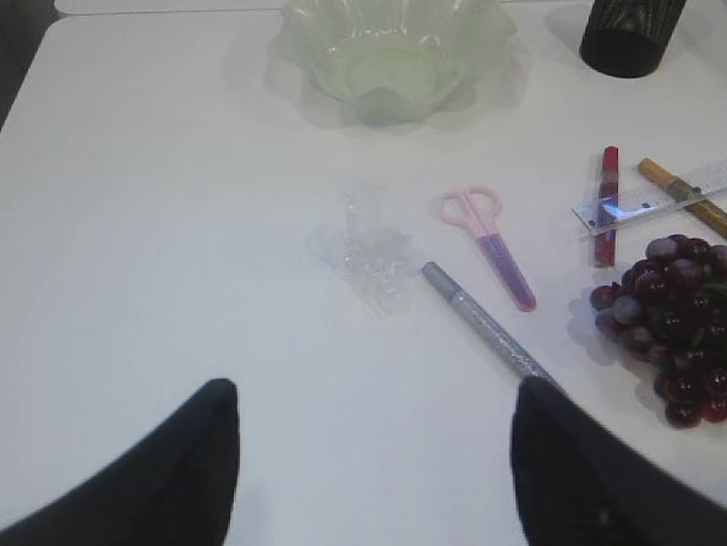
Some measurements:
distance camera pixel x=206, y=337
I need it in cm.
41.1 centimetres
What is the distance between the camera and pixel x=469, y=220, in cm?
47.1 centimetres
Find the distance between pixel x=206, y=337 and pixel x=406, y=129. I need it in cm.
26.5 centimetres
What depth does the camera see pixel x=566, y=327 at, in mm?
415 millimetres
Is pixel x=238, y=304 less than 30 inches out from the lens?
Yes
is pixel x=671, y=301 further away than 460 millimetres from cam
No
